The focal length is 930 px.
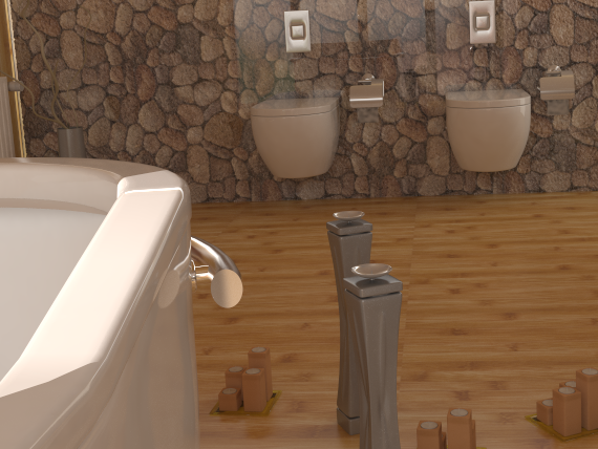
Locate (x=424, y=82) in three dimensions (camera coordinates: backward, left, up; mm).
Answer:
(-4411, -601, 681)

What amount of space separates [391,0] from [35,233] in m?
3.20

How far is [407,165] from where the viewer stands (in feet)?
14.8

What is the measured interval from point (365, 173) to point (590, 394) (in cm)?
268

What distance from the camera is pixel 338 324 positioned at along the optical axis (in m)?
2.76

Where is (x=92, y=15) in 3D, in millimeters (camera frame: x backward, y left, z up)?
(-4570, 1014, 1030)

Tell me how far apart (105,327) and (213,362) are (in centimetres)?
165

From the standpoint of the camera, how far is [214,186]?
468cm

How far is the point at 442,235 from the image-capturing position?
3.75 metres

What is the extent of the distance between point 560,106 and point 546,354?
81.6 inches

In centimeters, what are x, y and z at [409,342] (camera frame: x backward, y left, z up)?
(-257, -30, -32)

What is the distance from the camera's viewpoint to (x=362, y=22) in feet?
14.4

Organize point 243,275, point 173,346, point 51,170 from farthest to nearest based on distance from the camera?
point 243,275 → point 51,170 → point 173,346

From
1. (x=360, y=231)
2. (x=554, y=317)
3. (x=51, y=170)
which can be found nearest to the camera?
(x=51, y=170)

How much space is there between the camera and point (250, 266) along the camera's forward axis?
3.46 m

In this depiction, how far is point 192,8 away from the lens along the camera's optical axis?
14.7 ft

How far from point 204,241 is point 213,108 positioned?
328cm

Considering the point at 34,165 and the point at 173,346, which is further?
the point at 34,165

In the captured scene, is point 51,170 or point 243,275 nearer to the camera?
point 51,170

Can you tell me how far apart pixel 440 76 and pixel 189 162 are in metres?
1.31

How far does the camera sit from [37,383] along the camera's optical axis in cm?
82

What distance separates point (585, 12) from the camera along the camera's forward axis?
4.23 m

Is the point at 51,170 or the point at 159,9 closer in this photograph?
the point at 51,170
